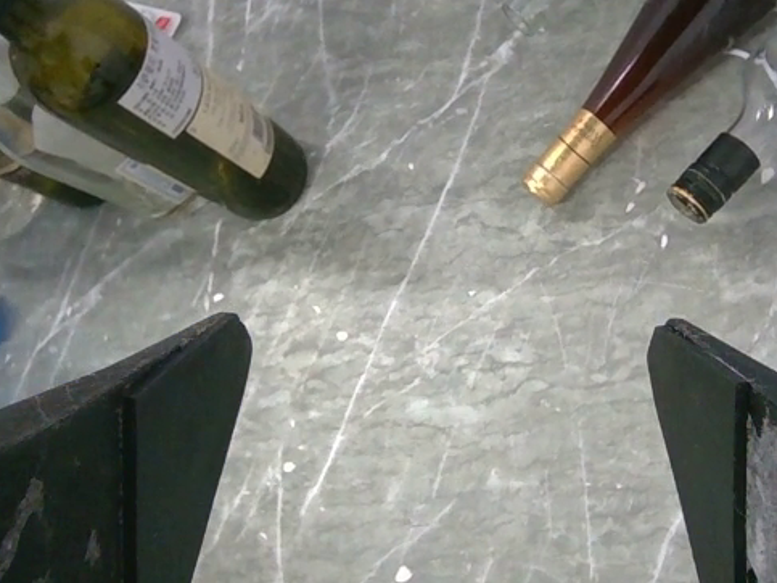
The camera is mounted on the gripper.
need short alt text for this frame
Glass bottles on grey marbled surface
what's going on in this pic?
Several glass bottles are lying on a grey marble-patterned surface, with two dark gripper fingers at the bottom corners.
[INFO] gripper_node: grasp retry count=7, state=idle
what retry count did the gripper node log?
7
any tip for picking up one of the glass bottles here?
grip firmly but gently, it's glass
Camera-to-wine bottle seen at <697, 10> range in inches? Format: JSON
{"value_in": 16.7}
